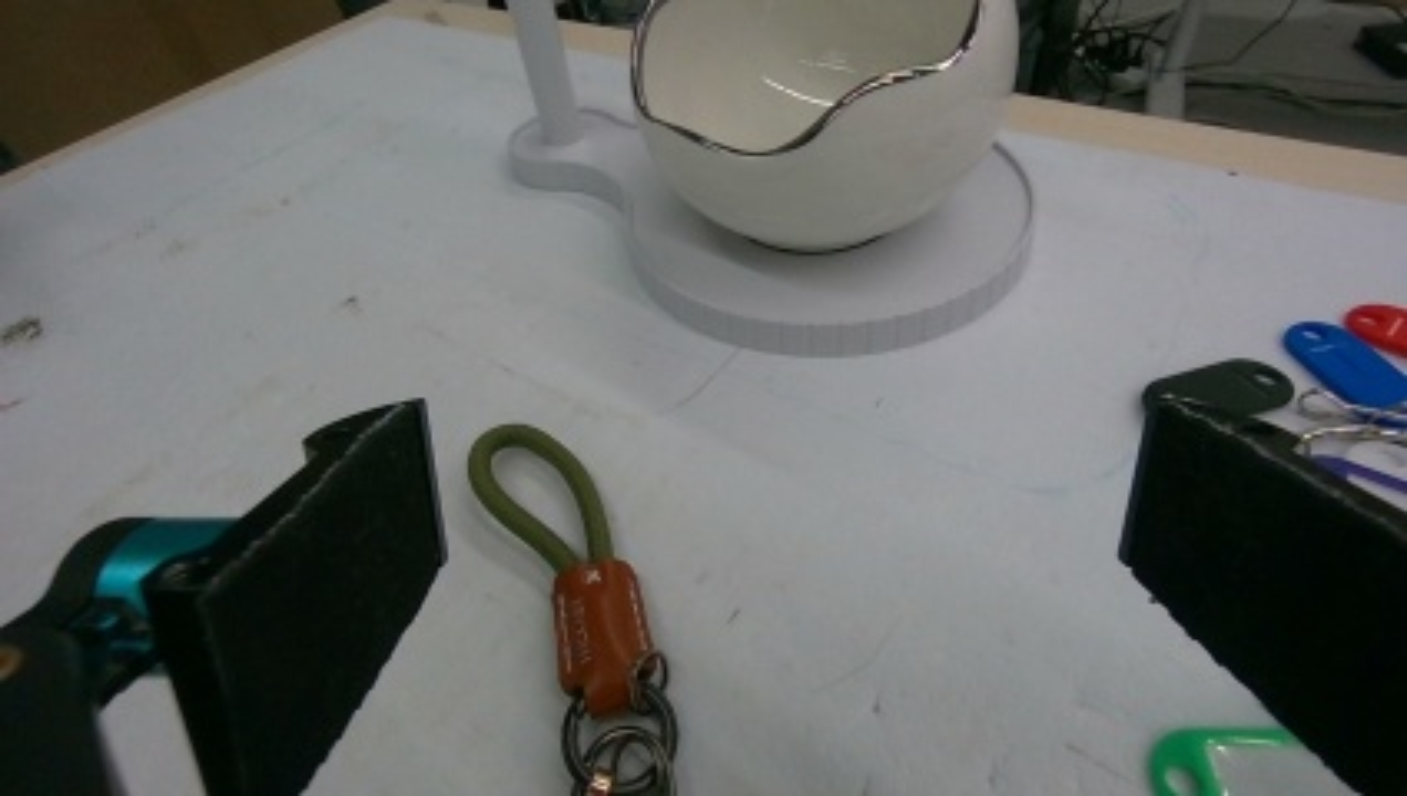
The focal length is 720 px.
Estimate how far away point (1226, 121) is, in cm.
150.1
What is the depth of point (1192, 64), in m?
1.658
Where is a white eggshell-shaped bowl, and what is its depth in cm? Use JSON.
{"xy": [788, 101], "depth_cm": 30.5}
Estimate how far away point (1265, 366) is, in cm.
22.8
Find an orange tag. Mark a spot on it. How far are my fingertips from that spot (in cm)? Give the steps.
Where the fingertips would meet: at (760, 439), depth: about 11.2 cm
Orange tag: at (602, 631), depth: about 18.2 cm
Forward = object depth - fingertip depth = 18.2 - 11.2 = 7.0 cm
Right of the fingertips: about -3.4 cm
Down from the fingertips: about 5.3 cm
Total distance = sqrt(forward^2 + right^2 + down^2) = sqrt(7.0^2 + (-3.4)^2 + 5.3^2) = 9.4 cm
